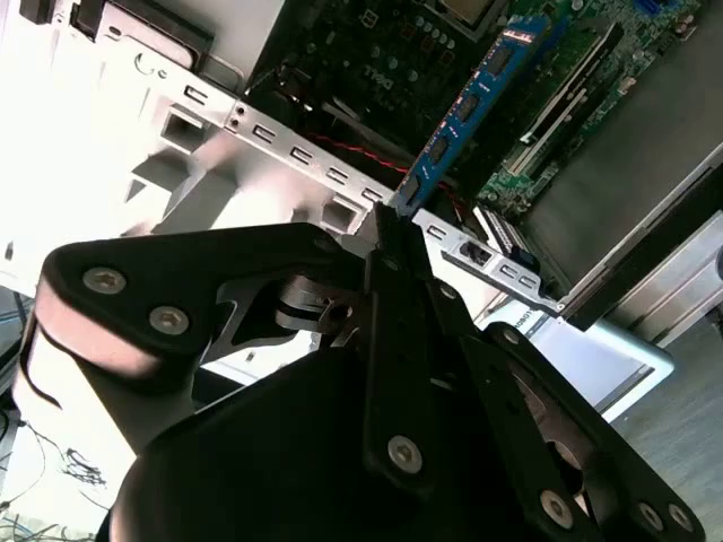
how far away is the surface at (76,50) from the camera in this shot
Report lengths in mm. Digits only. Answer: 364
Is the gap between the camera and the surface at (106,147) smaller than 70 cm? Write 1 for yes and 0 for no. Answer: 1
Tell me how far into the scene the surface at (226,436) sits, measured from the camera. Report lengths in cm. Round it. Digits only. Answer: 6
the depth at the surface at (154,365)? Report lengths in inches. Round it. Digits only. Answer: 3
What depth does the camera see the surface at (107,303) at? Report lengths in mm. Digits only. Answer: 72
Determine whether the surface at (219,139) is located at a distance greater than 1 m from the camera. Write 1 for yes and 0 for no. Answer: 0
